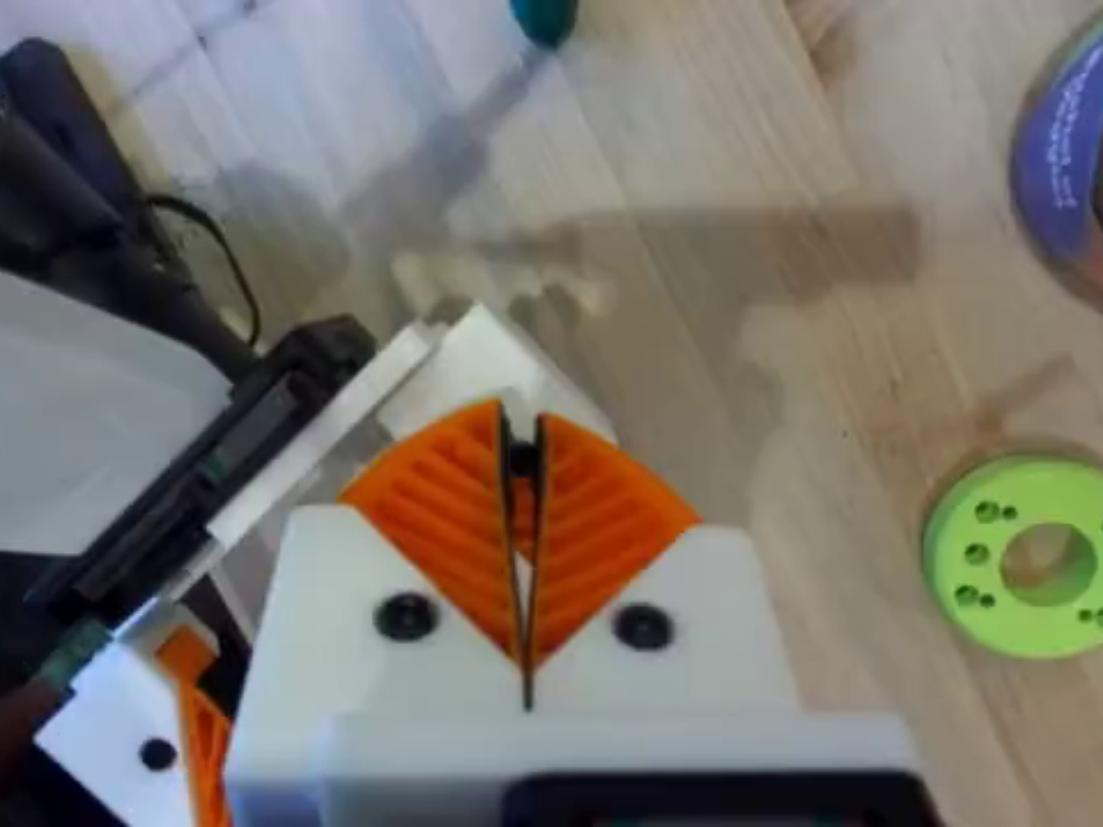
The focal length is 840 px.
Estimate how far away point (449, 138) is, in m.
0.371
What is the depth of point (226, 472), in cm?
20.2
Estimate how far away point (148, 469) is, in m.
0.195
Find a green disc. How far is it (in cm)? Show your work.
Position in the image: (1048, 619)
Edges: (1042, 458), (1042, 658)
Size in the image = 658 - 458 = 200 px
Real size ≈ 8.8 cm
Depth = focal length × real size / size in the image = 840 × 8.8 / 200 = 37.0 cm
